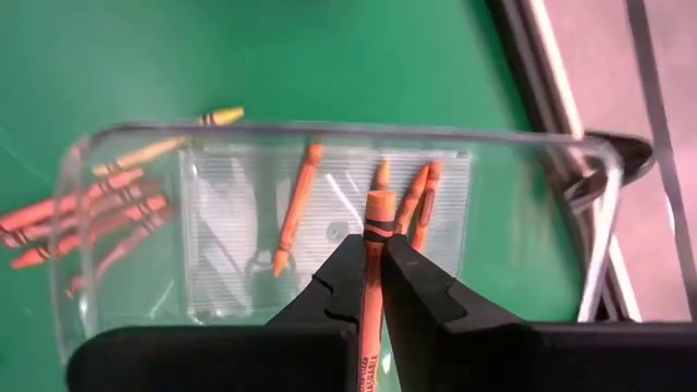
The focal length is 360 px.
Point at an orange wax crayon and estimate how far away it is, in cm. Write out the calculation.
Position in the image: (313, 156)
Endpoints: (275, 276), (317, 144)
Size in the image = sqrt((317 - 275)^2 + (276 - 144)^2) = 139 px
Actual size ≈ 9.5 cm
Depth = focal length * actual size / size in the image = 360 * 9.5 / 139 = 24.6 cm
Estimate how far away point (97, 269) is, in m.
0.223
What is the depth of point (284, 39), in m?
0.218
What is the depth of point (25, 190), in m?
0.205
